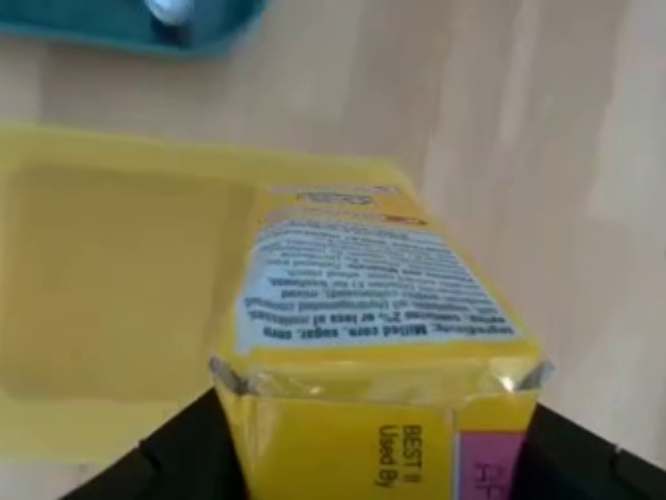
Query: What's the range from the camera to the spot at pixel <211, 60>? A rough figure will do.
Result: about 31 cm
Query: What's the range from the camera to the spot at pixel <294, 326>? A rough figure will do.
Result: about 8 cm
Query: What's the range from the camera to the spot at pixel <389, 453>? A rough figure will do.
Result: about 7 cm
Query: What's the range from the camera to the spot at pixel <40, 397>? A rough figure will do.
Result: about 29 cm
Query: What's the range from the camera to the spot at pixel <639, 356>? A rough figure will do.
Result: about 36 cm
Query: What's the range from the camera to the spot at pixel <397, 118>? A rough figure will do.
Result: about 33 cm
